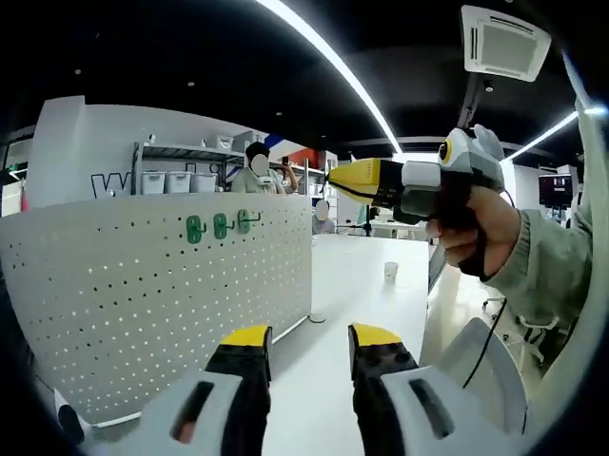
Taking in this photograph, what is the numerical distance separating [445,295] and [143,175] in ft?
12.36

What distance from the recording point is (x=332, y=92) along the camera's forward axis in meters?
2.70

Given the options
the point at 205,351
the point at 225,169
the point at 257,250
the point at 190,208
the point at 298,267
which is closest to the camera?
the point at 190,208

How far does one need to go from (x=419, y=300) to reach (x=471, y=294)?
2282 mm

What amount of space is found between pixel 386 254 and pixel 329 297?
0.78 m

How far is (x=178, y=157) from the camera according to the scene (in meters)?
2.18

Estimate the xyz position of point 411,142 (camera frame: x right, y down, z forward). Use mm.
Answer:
(2873, -2471, 4654)

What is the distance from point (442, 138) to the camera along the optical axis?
395.3 centimetres

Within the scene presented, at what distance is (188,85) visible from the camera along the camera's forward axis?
176.4cm

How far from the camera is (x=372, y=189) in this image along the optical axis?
160 millimetres

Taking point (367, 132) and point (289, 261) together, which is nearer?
point (289, 261)

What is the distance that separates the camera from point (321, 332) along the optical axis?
513 millimetres

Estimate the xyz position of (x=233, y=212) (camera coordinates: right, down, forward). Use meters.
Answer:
(-0.133, -0.036, 0.344)

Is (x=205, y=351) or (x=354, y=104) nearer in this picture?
(x=205, y=351)

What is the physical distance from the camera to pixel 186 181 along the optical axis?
1.95m

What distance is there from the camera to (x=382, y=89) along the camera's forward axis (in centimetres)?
254.3

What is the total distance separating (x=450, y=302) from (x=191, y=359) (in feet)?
8.58

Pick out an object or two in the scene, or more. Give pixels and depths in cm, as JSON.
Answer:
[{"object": "white pegboard mounting plate", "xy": [162, 294], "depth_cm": 23.2}, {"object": "white table", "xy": [362, 275], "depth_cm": 94.3}, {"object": "small cup", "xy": [389, 270], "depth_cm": 84.5}]
